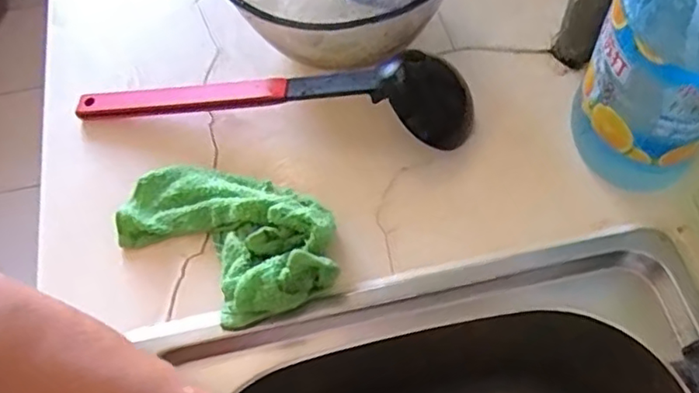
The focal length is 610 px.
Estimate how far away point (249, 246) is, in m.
0.43
